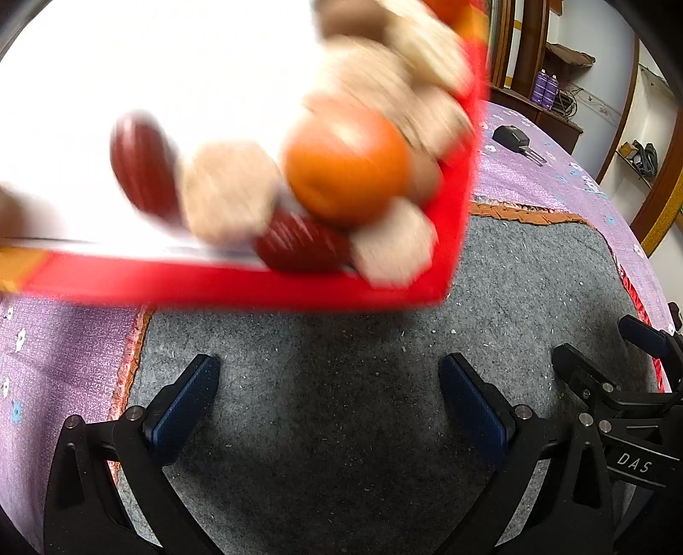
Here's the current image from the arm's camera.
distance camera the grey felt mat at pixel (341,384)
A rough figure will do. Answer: 4 in.
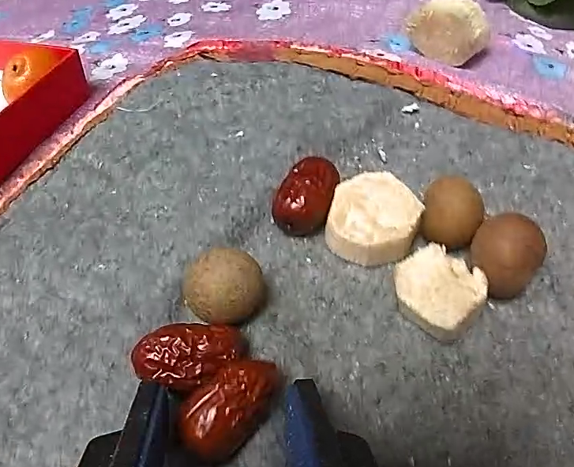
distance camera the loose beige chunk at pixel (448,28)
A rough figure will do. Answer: 9 in.
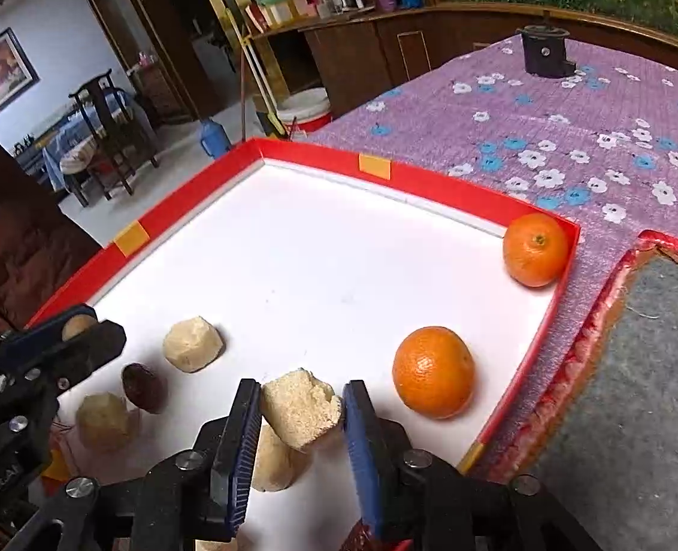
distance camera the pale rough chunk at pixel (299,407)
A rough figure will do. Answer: 5 in.
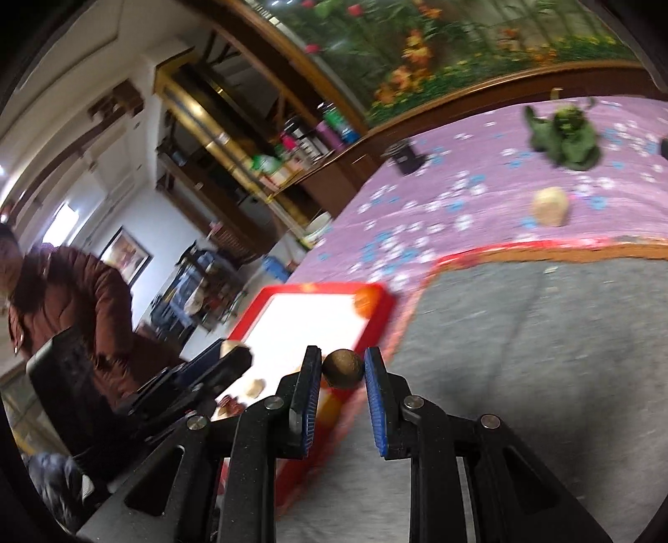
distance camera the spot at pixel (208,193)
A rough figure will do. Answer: 131 in.
